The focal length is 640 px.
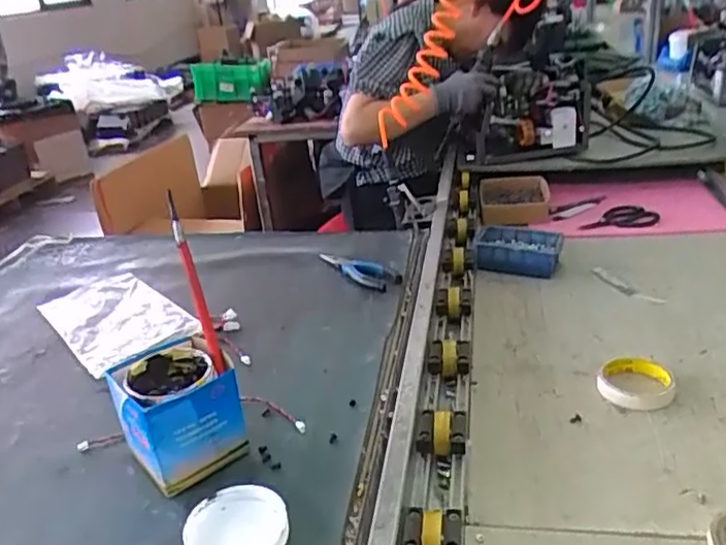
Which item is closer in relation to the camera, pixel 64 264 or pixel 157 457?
pixel 157 457

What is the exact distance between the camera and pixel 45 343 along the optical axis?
868mm

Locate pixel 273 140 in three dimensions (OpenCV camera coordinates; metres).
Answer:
(-0.276, -0.407, 1.992)

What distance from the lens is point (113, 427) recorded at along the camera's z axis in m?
0.701

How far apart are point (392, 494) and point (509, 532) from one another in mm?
139

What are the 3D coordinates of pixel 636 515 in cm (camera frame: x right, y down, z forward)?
(26.8, 23.8, 63.0)

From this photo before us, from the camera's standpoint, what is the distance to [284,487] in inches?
23.56

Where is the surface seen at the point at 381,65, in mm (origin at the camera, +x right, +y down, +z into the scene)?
(42, -480, 1496)

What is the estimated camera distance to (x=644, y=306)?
3.205ft

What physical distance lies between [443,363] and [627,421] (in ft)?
0.737

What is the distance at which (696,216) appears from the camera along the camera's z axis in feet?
4.188

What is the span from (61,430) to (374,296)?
0.432 metres

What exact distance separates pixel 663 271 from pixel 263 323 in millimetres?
673

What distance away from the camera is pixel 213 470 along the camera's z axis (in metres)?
0.628

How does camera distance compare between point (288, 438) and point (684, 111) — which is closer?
point (288, 438)

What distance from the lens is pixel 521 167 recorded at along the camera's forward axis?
147.9 cm

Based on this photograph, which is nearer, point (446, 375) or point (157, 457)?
point (157, 457)

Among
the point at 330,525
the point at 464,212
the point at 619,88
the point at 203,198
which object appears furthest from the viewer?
the point at 203,198

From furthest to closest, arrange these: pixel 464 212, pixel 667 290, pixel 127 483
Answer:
pixel 464 212 → pixel 667 290 → pixel 127 483

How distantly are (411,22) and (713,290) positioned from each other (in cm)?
87.6

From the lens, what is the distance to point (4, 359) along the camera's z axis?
83.6cm

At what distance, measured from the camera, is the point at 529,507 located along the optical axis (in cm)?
65.6

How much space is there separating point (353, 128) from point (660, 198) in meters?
0.683
